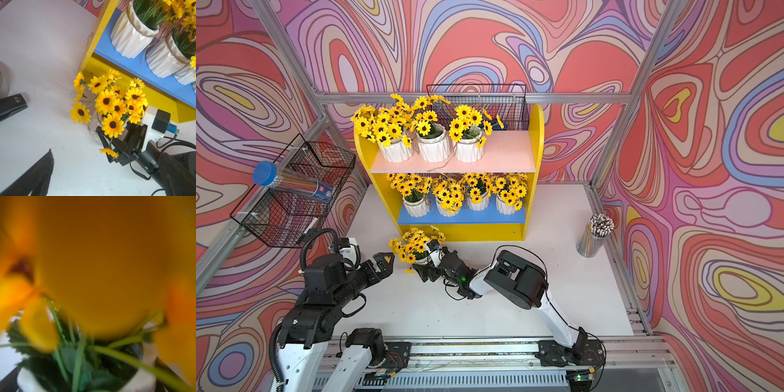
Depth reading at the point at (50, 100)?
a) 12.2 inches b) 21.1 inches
a
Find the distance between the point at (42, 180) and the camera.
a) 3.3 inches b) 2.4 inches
a
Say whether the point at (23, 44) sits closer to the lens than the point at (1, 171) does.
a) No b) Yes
a
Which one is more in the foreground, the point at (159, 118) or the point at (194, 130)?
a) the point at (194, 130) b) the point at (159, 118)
b
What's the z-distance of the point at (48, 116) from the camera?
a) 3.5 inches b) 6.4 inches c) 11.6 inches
c
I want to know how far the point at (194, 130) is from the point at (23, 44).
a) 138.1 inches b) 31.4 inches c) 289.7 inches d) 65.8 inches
b
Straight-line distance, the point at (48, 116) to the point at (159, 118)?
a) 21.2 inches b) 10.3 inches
b
